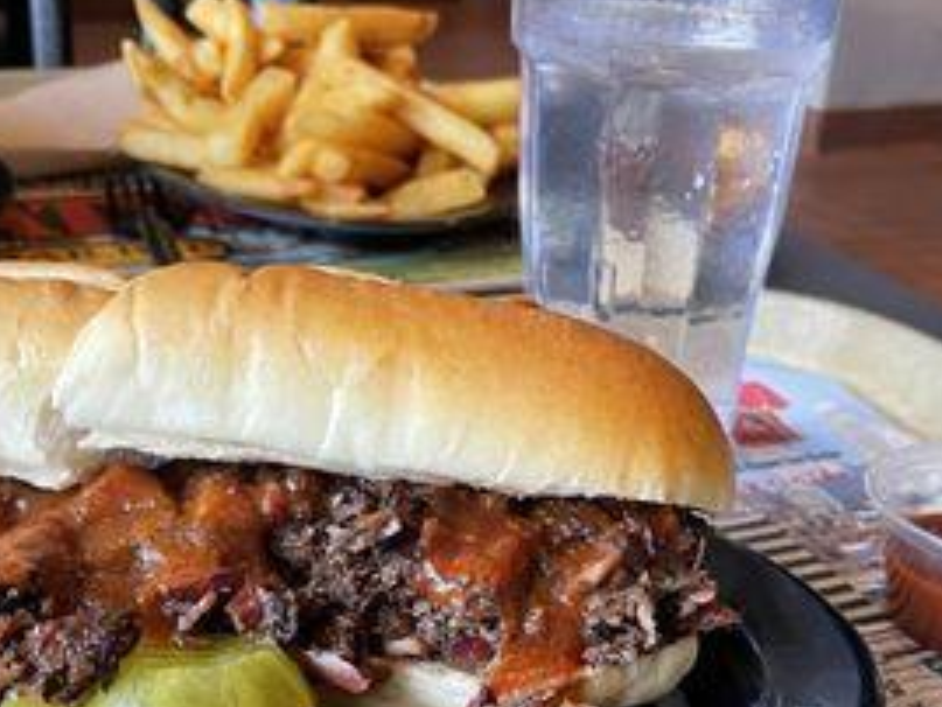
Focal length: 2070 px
distance camera pixel <8, 659>
(in centimeters) Tell me briefly.
About 39.3 centimeters.
how far apart the pile of french fries at pixel <316, 110> and the burnt ends sandwich at pixel <232, 530>
(in centimeters) Tell me briefly.
~29.8 centimeters
Length of the straight line joining pixel <555, 47> and the clear drinking glass at pixel <663, 110>? (in centimeters) Tell me briefly.
About 3.7 centimeters, straight-line.
